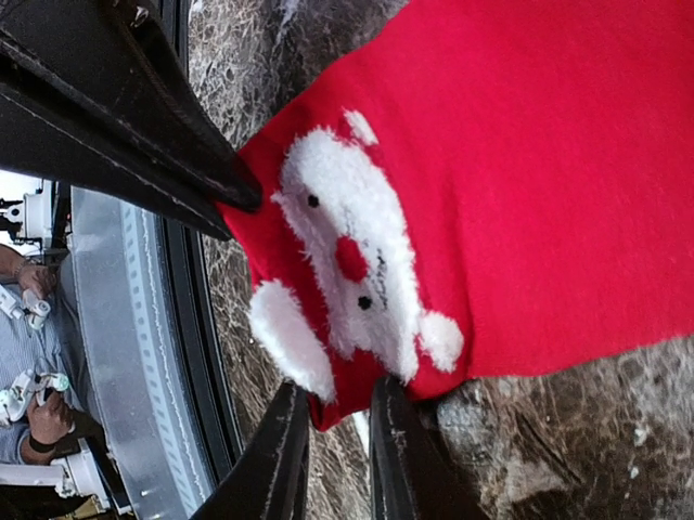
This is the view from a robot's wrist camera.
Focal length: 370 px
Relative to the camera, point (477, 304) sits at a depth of 6.9 cm.
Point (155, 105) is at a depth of 6.2 cm.
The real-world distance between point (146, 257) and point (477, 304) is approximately 19.8 cm.
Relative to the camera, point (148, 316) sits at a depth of 21.5 cm.
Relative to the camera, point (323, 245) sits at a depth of 9.2 cm.
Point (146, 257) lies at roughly 20.6 cm from the camera.
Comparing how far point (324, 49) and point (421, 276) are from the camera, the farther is point (324, 49).
